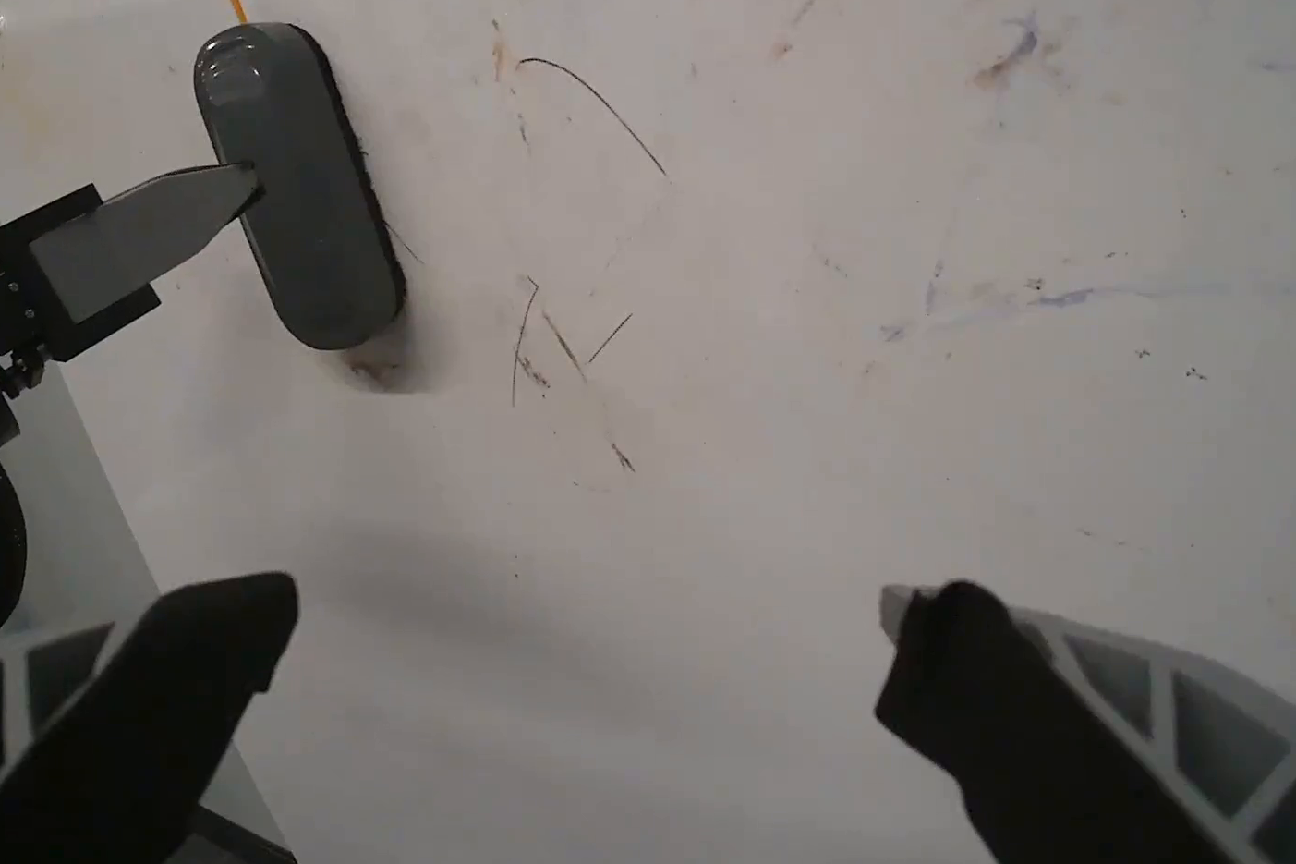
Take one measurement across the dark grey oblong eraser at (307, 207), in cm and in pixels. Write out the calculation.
Physical span: about 12.3 cm
Edge pixels: (242, 25), (356, 345)
Span in pixels = sqrt((356 - 242)^2 + (345 - 25)^2) = 340 px
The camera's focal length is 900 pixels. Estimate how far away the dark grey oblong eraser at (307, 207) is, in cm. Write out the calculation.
Depth = focal length * physical span / span in pixels = 900 * 12.3 / 340 = 32.6 cm
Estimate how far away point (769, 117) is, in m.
0.25
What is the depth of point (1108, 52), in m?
0.20
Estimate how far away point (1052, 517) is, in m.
0.26
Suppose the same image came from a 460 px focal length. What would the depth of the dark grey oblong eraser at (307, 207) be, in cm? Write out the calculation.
Depth = focal length * physical span / span in pixels = 460 * 12.3 / 340 = 16.6 cm
